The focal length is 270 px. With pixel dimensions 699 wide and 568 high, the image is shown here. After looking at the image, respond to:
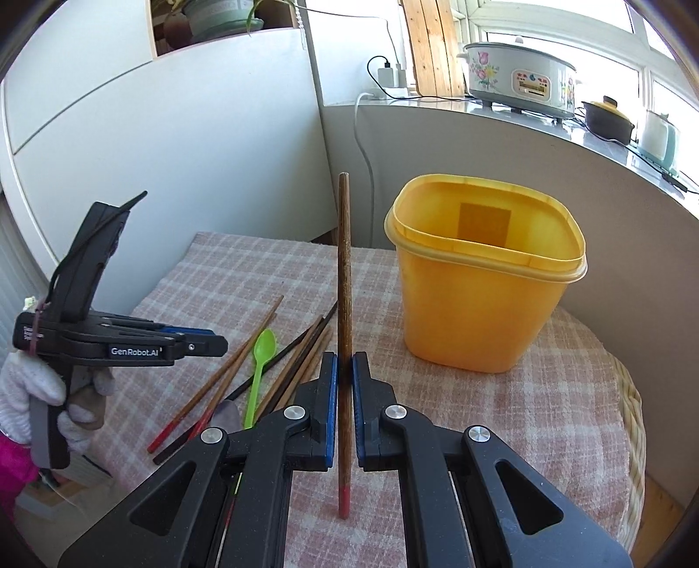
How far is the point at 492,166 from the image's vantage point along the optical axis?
0.290 m

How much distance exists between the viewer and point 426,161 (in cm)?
37.4

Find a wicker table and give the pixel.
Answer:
(634, 420)

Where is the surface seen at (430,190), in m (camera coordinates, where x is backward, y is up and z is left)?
(-0.213, 0.087, -0.075)

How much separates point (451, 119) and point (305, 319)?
33.1 cm

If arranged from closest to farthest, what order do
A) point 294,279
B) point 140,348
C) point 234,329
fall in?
1. point 140,348
2. point 234,329
3. point 294,279

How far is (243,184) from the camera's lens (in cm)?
47.7

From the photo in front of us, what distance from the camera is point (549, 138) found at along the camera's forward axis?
20.5cm

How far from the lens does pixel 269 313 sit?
0.308 meters

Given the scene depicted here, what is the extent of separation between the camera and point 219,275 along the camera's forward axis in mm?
374

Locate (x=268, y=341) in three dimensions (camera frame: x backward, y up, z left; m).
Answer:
(-0.270, -0.053, 0.079)

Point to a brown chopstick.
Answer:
[344,280]

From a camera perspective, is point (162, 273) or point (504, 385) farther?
point (162, 273)

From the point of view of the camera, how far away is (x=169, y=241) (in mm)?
429

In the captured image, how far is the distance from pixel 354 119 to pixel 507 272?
417 millimetres

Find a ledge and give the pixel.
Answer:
[437, 103]

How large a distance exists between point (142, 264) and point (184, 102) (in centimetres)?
30.9

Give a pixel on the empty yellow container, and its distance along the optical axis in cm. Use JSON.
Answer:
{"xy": [485, 280], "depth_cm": 13.9}

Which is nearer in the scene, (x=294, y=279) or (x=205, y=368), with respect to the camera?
(x=205, y=368)

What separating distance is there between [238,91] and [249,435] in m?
0.530

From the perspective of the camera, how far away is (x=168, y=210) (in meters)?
0.399

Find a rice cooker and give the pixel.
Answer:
[520,81]
